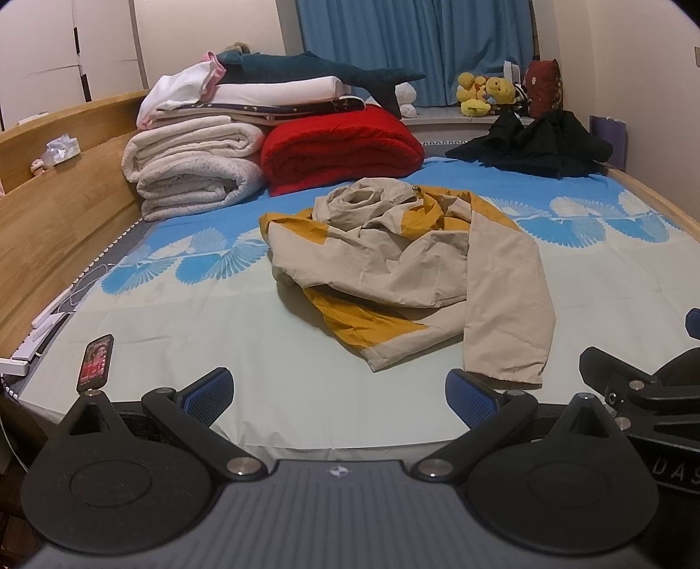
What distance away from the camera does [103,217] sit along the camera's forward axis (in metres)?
1.003

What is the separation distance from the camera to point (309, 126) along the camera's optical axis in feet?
3.329

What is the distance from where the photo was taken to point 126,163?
1071 mm

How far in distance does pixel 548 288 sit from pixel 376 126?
79.0cm

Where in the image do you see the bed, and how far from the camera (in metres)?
[184, 333], 0.561 metres

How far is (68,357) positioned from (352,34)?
2291 millimetres

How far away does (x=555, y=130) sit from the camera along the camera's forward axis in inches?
37.64

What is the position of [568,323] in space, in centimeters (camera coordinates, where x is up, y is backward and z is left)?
(-4.8, -42.9, -36.0)

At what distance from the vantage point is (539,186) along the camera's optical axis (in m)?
0.905

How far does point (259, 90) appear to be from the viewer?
103.4 cm

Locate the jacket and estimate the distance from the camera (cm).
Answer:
(407, 272), 51.8 cm

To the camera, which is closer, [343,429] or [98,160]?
[343,429]

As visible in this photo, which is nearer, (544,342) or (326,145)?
(544,342)

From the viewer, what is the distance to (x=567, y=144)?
93.4 centimetres

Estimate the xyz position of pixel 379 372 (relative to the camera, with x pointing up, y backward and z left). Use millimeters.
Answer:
(-107, -432, -48)

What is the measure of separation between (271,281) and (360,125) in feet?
2.180

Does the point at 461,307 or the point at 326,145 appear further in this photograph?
the point at 326,145

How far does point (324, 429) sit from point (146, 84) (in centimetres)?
196.1

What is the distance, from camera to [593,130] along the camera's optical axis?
43.37 inches
